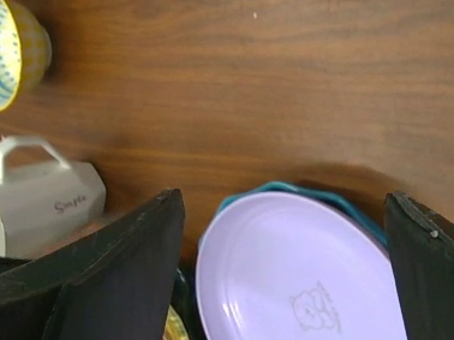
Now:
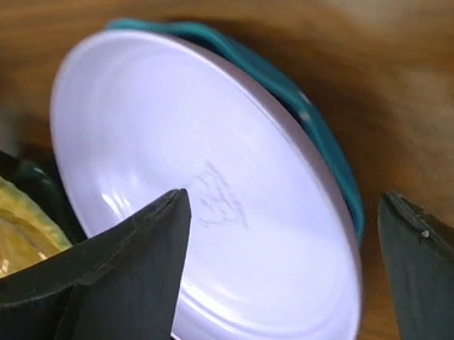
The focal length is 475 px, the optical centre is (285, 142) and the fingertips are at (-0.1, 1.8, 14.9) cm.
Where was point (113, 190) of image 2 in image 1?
[233, 300]
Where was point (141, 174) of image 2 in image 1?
[260, 289]
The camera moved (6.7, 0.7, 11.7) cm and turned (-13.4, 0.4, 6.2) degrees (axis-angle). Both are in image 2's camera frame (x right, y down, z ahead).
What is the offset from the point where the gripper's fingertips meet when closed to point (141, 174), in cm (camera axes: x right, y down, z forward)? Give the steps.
Same point in image 1: (260, 289)
Lens distortion: small
With the camera's turn undone = (260, 289) rotated by (13.4, -0.4, -6.2) degrees = (267, 176)
Shift in x = 267 - 141 = 126 px
Pixels from centre = 267 - 285 = -18 px
Depth = (focal length * move right - pixels from centre * move ahead) / shift = (475 * 6.7 - (-18) * 11.7) / 126 = (3182.5 - (-210.6)) / 126 = 3393.1 / 126 = 26.9 cm
Right of the camera = (x - centre x) * depth / focal length = (141 - 285) * 26.9 / 475 = -8.2 cm
Down from the camera = (y - centre y) * depth / focal length = (174 - 142) * 26.9 / 475 = 1.8 cm
Offset = (right, down, depth) - fingertips = (-8.2, 1.8, 26.9) - (-0.1, 1.8, 14.9) = (-8.1, 0.0, 12.0) cm
Is that point where the fingertips would close? no
